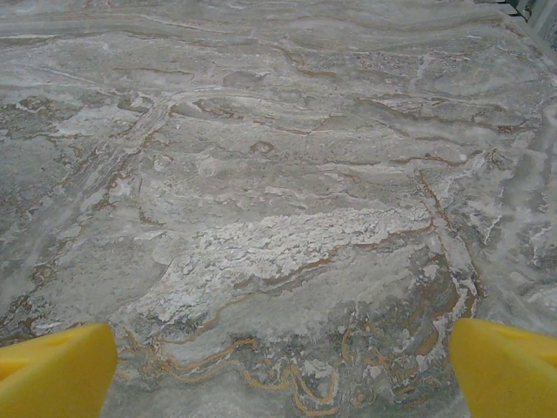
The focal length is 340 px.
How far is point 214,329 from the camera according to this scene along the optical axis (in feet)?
0.486

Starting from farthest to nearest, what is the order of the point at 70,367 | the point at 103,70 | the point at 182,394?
the point at 103,70 → the point at 182,394 → the point at 70,367

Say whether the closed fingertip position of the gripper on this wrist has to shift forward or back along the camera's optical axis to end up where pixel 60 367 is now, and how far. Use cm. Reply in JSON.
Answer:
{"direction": "back", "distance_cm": 2.1}

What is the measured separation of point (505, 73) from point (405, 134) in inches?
4.62

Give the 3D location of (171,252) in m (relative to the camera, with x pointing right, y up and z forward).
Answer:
(-0.055, -0.022, 0.171)

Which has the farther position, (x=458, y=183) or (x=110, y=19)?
(x=110, y=19)

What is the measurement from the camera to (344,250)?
0.171 m

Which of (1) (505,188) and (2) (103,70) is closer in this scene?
(1) (505,188)

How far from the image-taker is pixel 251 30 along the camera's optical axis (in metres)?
0.306

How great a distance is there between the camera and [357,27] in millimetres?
307

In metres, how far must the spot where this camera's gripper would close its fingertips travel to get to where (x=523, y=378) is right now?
0.054

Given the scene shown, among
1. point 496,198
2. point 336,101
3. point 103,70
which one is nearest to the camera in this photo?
point 496,198

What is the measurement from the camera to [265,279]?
0.162 meters

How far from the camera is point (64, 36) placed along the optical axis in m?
0.305

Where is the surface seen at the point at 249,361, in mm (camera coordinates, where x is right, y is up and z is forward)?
(-13, -63, 140)

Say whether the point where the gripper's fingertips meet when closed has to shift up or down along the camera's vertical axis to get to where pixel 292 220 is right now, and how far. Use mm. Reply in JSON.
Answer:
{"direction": "up", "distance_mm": 29}

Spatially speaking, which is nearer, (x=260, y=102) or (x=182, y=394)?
(x=182, y=394)

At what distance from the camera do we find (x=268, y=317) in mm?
151

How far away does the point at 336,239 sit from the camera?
6.87 inches

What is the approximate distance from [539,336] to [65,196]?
220 mm

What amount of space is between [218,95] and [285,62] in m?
0.066

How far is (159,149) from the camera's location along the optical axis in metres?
0.215

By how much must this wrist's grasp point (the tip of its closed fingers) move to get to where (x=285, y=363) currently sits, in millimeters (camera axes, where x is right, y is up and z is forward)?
(2, -28, 47)

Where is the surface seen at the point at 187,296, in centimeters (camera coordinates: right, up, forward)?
(-4.3, -4.0, 15.7)

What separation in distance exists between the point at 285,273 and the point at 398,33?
0.253 m

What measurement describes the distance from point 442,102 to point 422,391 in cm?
19.3

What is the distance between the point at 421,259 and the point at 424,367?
0.051 meters
